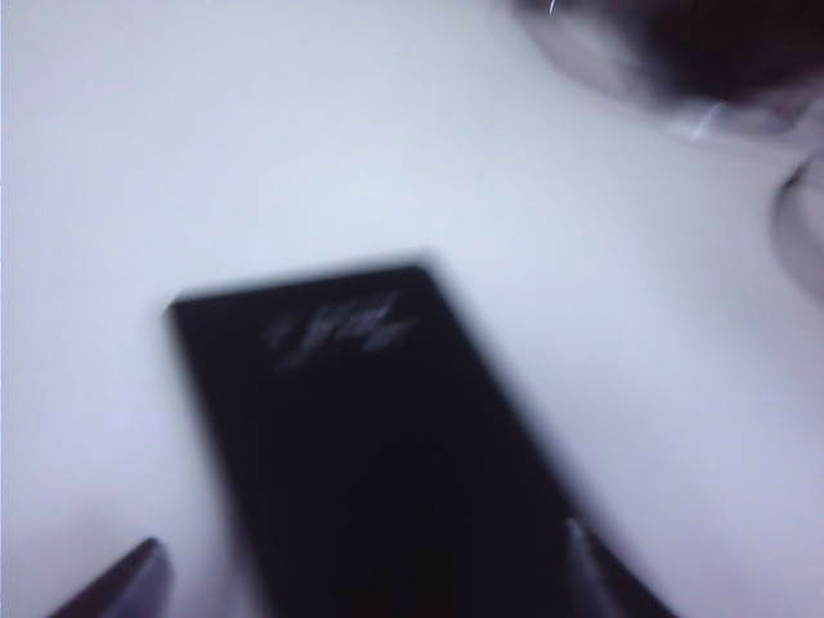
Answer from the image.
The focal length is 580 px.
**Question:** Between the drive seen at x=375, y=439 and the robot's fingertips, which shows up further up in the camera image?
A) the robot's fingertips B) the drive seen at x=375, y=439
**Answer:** B)

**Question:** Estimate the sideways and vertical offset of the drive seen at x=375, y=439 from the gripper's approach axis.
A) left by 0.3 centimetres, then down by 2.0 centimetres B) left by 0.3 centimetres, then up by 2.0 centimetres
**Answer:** A)

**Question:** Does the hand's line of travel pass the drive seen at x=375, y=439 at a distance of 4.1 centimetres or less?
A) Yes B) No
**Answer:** A)

